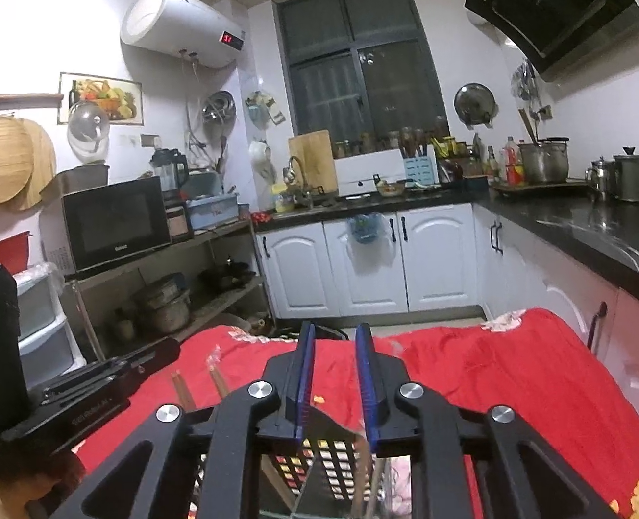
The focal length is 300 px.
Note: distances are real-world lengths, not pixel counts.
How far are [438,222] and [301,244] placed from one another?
2.545 ft

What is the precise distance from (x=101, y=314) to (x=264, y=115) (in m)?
1.771

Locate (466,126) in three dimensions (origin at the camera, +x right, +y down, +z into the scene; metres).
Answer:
(0.995, -0.916, 1.734)

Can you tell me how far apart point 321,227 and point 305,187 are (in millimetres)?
520

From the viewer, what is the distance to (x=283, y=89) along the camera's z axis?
206.3 centimetres

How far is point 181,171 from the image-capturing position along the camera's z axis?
4.207 feet

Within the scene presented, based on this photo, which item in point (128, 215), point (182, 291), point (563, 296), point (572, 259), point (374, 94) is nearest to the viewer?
point (572, 259)

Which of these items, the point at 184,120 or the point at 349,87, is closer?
the point at 184,120

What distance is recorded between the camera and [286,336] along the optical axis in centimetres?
178.3

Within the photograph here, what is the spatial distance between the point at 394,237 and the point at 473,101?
1.143 m

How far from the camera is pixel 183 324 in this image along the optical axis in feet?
3.861

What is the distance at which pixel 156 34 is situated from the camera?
1.104 metres

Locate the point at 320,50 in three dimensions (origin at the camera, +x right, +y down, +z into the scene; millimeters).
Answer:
(-17, -1706, 2027)

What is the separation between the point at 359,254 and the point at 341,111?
1230mm

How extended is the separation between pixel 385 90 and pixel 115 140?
1843 millimetres

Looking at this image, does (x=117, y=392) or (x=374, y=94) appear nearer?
(x=117, y=392)

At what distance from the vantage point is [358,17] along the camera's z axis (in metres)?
1.839

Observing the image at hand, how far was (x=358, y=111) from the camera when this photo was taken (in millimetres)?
2088

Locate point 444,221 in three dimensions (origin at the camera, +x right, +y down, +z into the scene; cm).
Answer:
(64.1, -19.9, 145.3)

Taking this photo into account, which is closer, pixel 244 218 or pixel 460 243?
pixel 460 243

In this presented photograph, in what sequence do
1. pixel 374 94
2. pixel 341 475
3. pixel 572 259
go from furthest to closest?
1. pixel 374 94
2. pixel 572 259
3. pixel 341 475

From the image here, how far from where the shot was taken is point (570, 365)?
29.7cm

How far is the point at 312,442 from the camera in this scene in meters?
0.214
